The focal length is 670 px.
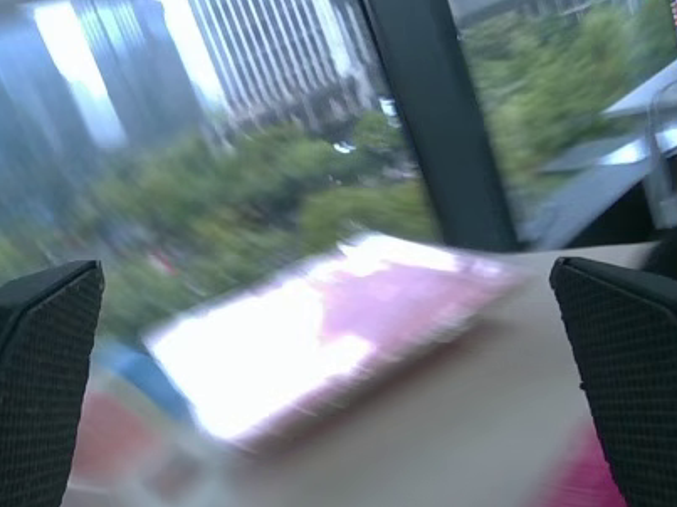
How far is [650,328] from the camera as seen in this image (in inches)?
3.27

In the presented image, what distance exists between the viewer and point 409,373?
53.2 cm

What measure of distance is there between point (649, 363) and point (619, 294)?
11 mm

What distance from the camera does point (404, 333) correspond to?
19.50 inches

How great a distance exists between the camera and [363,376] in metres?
0.469

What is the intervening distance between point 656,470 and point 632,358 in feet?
0.044

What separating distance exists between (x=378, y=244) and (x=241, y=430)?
0.921 feet

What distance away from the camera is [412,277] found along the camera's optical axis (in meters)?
0.578

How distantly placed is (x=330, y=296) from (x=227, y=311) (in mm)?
101

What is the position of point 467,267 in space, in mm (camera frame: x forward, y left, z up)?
(562, -105, -11)

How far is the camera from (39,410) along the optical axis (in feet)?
0.239

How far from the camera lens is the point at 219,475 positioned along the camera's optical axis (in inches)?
16.62

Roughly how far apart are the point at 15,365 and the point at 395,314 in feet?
1.535

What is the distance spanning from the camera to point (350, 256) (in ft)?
2.164

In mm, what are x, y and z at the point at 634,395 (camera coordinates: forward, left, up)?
(88, -37, -18)

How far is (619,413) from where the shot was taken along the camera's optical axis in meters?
0.094

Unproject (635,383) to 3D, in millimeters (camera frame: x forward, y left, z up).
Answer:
(87, -37, -16)
